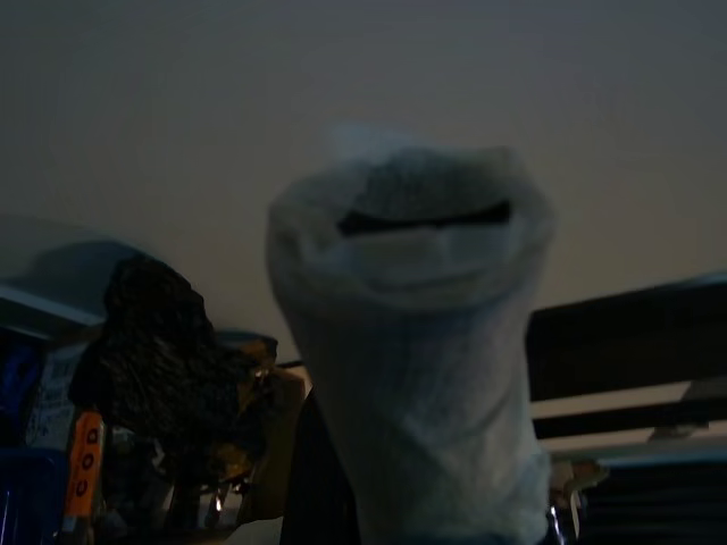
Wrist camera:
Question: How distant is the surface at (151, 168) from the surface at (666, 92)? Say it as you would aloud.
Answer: Three hundred sixty-eight millimetres

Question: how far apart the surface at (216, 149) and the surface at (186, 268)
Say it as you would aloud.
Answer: One hundred eighty millimetres

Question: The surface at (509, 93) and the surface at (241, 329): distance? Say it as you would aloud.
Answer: Four hundred sixty-three millimetres

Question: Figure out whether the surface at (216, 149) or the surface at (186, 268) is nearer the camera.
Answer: The surface at (216, 149)

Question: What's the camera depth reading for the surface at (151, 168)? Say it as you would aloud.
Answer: Three hundred forty-three millimetres

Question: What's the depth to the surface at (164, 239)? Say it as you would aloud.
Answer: Four hundred twenty-four millimetres

